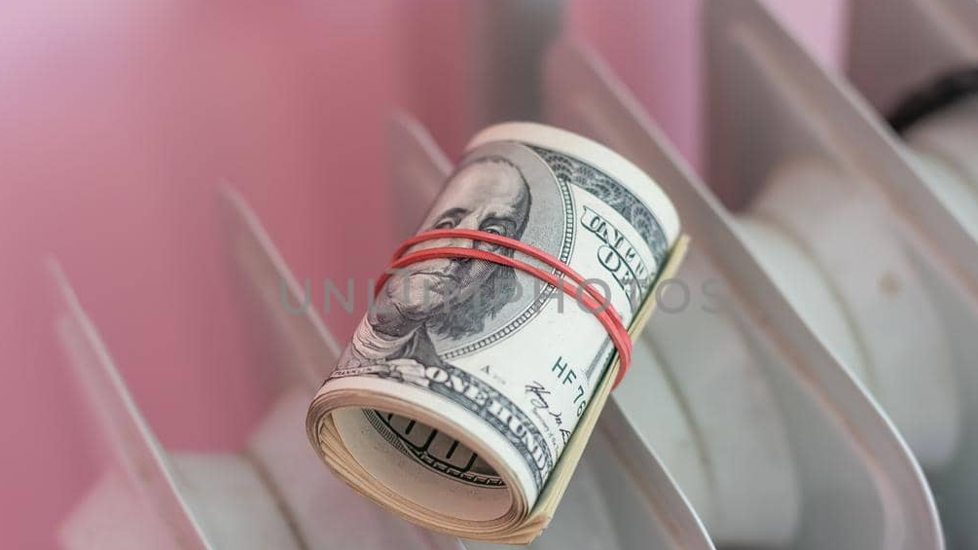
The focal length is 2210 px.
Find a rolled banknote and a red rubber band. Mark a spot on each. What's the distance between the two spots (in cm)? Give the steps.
Rolled banknote: at (497, 332), depth ≈ 38.7 cm
Red rubber band: at (519, 265), depth ≈ 39.3 cm
Offset in the image plane ≈ 1.2 cm
Depth offset = 39.3 - 38.7 = 0.6 cm
Distance = sqrt(offset in the image plane^2 + depth offset^2) = sqrt(1.2^2 + 0.6^2) = 1.3 cm
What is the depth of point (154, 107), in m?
0.503
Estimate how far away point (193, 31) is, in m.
0.500
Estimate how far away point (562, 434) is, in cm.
39.2
